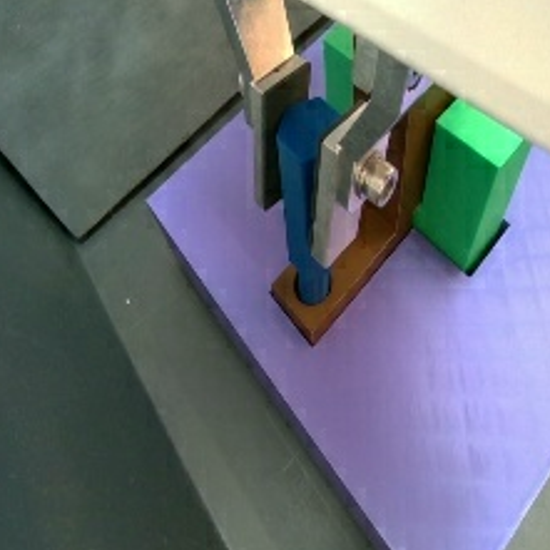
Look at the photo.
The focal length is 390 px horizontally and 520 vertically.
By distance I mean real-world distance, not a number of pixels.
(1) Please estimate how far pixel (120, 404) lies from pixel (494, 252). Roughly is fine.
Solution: Around 0.21 metres.
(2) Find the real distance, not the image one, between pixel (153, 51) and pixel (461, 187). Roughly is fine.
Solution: 0.26 metres
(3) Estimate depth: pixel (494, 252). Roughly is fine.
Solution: Roughly 0.19 metres.
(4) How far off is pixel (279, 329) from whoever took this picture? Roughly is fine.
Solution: Estimated at 0.20 metres.
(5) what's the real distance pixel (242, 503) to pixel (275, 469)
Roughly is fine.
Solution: About 0.02 metres, straight-line.
